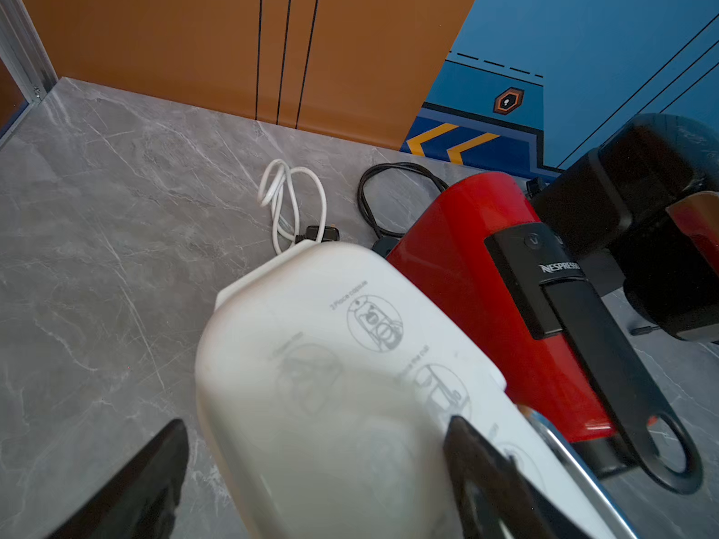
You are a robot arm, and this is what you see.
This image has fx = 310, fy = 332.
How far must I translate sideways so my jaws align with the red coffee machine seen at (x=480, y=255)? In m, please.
About 0.122 metres right.

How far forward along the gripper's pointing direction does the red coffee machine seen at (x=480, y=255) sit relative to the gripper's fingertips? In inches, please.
Estimated 5.7 inches.

